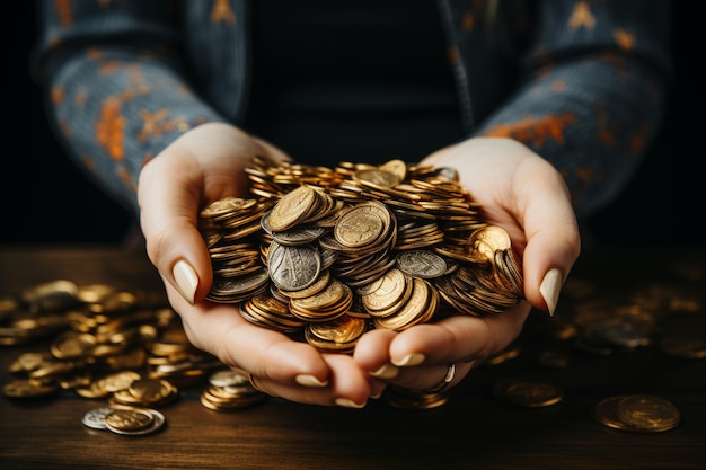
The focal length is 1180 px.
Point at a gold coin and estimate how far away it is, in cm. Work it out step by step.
Position in the image: (647, 413)
Endpoints: (616, 407), (680, 418)
Apparent size = sqrt((680 - 616)**2 + (418 - 407)**2) = 65 px
Actual size ~ 2.8 cm
Distance from the camera = focal length * actual size / apparent size = 1180 * 2.8 / 65 = 50.8 cm
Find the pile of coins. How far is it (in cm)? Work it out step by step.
Position in the image: (355, 250)
Endpoints: (206, 244), (518, 259)
Apparent size = sqrt((518 - 206)**2 + (259 - 244)**2) = 312 px
Actual size ~ 13.9 cm
Distance from the camera = focal length * actual size / apparent size = 1180 * 13.9 / 312 = 52.6 cm
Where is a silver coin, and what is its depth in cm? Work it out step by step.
Position in the image: (148, 429)
Endpoints: (108, 429), (165, 418)
Apparent size = sqrt((165 - 108)**2 + (429 - 418)**2) = 58 px
Actual size ~ 2.5 cm
Distance from the camera = focal length * actual size / apparent size = 1180 * 2.5 / 58 = 50.9 cm
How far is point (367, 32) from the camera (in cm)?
76.3
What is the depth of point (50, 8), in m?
0.762
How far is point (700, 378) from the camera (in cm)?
55.0
